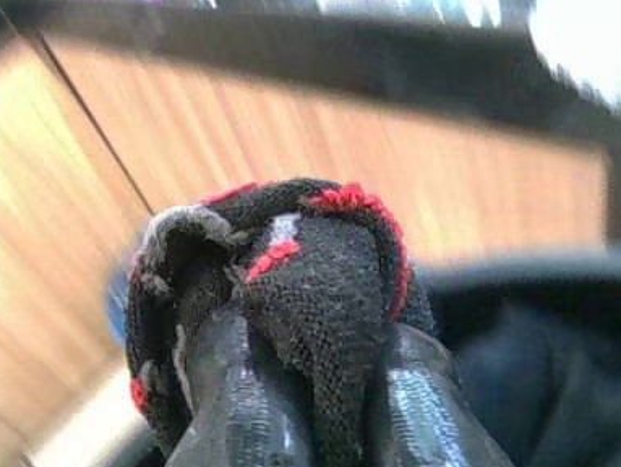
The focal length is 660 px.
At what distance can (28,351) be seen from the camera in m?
1.204

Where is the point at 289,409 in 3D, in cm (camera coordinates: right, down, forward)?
(-0.2, 1.8, 6.6)

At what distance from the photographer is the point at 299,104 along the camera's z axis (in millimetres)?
733

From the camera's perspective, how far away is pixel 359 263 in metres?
0.087

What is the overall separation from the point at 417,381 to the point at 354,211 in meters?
0.036

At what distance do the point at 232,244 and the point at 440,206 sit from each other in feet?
1.957

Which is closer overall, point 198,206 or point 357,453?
point 357,453

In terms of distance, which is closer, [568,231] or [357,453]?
[357,453]

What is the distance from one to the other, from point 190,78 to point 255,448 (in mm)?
849

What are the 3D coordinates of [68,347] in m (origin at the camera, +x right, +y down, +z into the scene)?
(-0.481, 0.227, 1.267)

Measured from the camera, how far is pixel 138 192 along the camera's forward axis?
1.287 m

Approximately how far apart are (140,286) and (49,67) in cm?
110.0

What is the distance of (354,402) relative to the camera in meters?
0.070

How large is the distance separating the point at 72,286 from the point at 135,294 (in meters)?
1.208

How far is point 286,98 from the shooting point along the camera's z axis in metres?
0.744

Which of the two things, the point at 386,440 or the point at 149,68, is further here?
the point at 149,68

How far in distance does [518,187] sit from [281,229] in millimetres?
515

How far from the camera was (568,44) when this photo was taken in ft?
0.887

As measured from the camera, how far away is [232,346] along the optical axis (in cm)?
7.7

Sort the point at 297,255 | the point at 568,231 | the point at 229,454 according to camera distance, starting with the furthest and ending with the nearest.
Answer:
the point at 568,231 > the point at 297,255 > the point at 229,454

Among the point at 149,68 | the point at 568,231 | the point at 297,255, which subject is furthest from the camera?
the point at 149,68

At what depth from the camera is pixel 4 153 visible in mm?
1079

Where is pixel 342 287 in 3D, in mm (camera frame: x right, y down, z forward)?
(4, 7, 79)
